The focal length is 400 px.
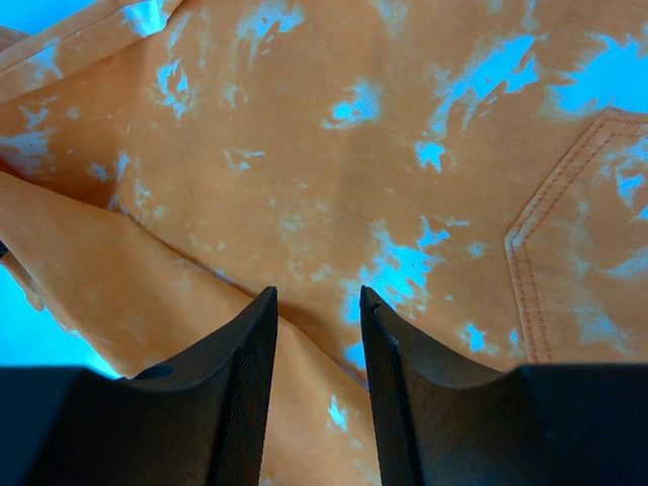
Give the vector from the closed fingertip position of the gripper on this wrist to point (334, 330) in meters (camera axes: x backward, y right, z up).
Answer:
(-0.089, 0.009, -0.031)

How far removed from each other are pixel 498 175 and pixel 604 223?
5.0 cm

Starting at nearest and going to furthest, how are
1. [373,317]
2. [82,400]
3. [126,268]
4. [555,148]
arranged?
[82,400] < [373,317] < [555,148] < [126,268]

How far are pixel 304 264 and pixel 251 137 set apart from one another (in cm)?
8.1

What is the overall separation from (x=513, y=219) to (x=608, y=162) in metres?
0.045

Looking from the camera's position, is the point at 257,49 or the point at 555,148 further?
the point at 257,49

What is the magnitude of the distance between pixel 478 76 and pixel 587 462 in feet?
0.629

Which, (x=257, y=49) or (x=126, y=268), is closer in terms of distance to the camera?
(x=257, y=49)

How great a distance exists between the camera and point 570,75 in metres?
0.171

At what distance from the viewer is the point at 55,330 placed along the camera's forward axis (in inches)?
14.40

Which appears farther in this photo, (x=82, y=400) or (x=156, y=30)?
(x=156, y=30)

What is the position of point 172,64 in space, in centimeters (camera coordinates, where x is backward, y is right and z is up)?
(-23.6, -9.0, 10.8)

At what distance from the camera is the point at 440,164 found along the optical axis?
200mm

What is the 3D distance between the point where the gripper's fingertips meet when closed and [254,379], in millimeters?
54

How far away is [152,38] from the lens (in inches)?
9.42

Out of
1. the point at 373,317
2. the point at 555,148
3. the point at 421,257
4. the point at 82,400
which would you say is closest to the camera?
the point at 82,400

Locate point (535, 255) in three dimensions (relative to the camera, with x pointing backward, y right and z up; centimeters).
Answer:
(-18.9, 10.2, -0.6)

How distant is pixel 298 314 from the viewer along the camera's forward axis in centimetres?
24.5

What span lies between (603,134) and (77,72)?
303 mm

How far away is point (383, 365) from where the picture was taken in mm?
95

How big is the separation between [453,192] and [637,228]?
0.079 metres

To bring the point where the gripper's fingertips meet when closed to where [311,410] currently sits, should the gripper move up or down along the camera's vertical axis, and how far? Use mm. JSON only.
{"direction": "down", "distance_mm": 68}

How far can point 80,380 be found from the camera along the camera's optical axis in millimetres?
36

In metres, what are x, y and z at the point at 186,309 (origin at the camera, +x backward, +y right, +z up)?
(-0.251, -0.086, -0.041)

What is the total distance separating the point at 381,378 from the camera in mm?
99

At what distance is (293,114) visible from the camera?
217 mm

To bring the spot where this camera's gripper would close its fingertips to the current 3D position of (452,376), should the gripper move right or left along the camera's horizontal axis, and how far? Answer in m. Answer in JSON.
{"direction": "right", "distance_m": 0.025}
